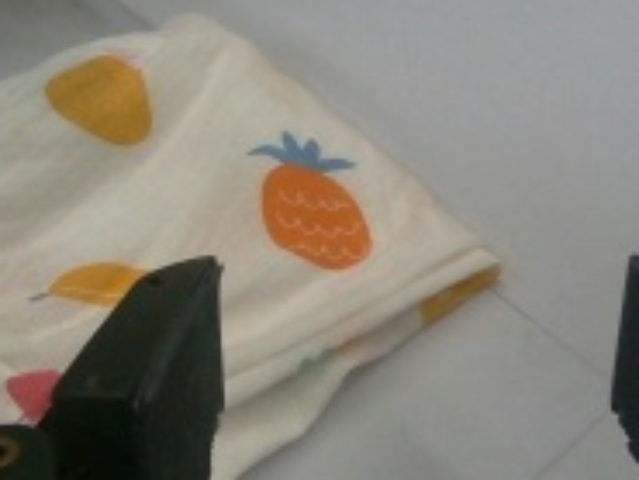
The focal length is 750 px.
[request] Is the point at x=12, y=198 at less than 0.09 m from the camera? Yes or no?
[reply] no
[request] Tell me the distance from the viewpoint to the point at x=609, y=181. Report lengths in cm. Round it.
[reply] 20 cm
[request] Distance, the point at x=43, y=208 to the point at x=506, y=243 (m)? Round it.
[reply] 0.12 m
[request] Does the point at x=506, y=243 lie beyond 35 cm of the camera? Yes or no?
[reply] no
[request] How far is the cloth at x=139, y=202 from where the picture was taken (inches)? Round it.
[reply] 8 in
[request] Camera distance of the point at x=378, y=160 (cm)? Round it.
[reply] 20 cm
